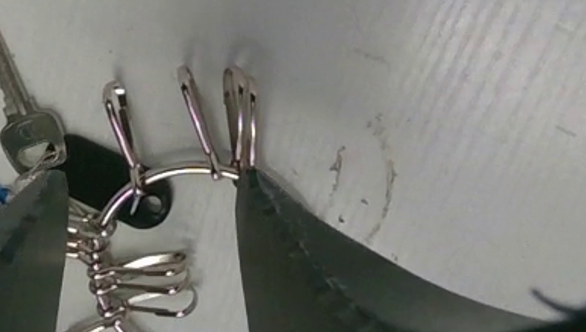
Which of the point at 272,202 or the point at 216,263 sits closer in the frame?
the point at 272,202

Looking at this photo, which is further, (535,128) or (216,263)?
(216,263)

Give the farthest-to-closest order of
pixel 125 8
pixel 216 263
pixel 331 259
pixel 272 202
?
pixel 216 263 → pixel 125 8 → pixel 272 202 → pixel 331 259

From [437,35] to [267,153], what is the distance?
6.2cm

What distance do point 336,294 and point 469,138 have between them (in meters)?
0.134

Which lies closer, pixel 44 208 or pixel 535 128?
pixel 44 208

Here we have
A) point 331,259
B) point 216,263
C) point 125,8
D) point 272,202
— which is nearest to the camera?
point 331,259

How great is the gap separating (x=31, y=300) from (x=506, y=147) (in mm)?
149

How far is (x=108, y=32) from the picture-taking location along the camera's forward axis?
0.205m

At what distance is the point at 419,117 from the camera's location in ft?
0.675

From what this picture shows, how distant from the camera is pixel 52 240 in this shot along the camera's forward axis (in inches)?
4.76

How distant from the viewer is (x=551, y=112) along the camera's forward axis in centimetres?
20.2

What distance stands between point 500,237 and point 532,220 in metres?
0.010

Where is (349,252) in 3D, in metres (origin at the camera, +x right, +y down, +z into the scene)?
(0.008, 0.012, 0.101)

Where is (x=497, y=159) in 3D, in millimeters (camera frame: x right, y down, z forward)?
(58, -2, 208)

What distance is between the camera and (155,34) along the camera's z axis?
20.4cm

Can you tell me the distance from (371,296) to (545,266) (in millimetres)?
149

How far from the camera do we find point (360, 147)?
0.211 metres

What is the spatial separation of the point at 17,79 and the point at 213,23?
0.073 meters

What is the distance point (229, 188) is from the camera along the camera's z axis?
0.219 meters

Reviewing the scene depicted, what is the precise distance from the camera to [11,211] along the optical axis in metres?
0.107

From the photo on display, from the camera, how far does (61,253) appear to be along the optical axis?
136mm

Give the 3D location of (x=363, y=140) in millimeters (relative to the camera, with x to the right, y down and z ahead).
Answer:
(20, -8, 210)
